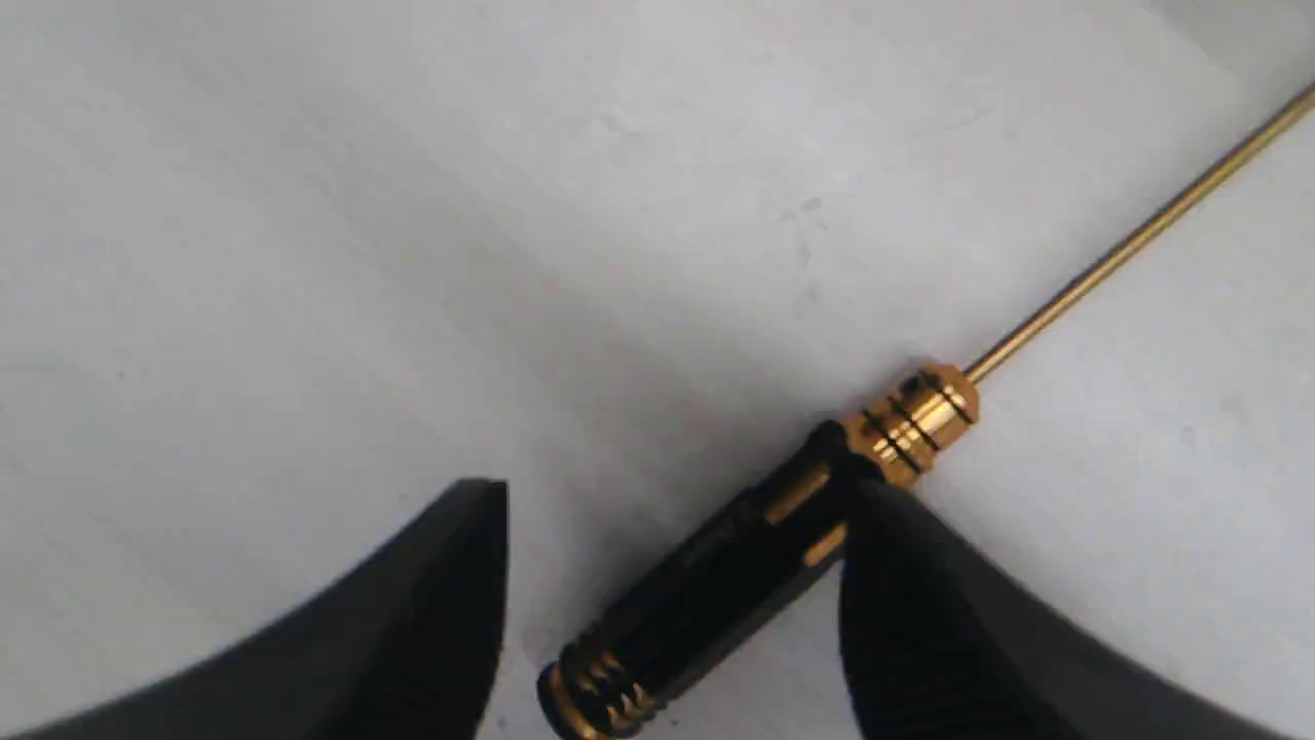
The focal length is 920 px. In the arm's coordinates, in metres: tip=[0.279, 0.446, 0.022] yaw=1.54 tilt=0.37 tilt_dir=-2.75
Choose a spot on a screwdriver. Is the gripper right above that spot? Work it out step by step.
Screwdriver: pixel (764, 548)
Going straight down, the gripper lands at: (706, 493)
Error right in the image ≈ 0.010 m
Error up in the image ≈ -0.006 m
Image right, in the arm's axes = (cos(yaw), sin(yaw)) = (cos(1.54), sin(1.54)) = (0.031, 1.000)
Image up, in the arm's axes = (-sin(yaw), cos(yaw)) = (-1.000, 0.031)
Move = error right * image right + error up * image up = 0.010 * (0.031, 1.000) + (-0.006) * (-1.000, 0.031) = (0.006, 0.010) m
New position = tip + move = (0.279, 0.446) + (0.006, 0.010) = (0.285, 0.456) m
Distance to move = sqrt(0.006^2 + 0.010^2) = 0.012 m
Lined up (within 0.02 m)? 0.012 < 0.02, so yes
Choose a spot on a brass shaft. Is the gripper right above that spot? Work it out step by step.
Brass shaft: pixel (1002, 353)
Going straight down, the gripper lands at: (706, 493)
Error right in the image ≈ 0.047 m
Error up in the image ≈ 0.026 m
Image right, in the arm's axes = (cos(yaw), sin(yaw)) = (cos(1.54), sin(1.54)) = (0.031, 1.000)
Image up, in the arm's axes = (-sin(yaw), cos(yaw)) = (-1.000, 0.031)
Move = error right * image right + error up * image up = 0.047 * (0.031, 1.000) + 0.026 * (-1.000, 0.031) = (-0.025, 0.048) m
New position = tip + move = (0.279, 0.446) + (-0.025, 0.048) = (0.254, 0.494) m
Distance to move = sqrt((-0.025)^2 + 0.048^2) = 0.054 m
Lined up (within 0.02 m)? 0.054 >= 0.02, so no
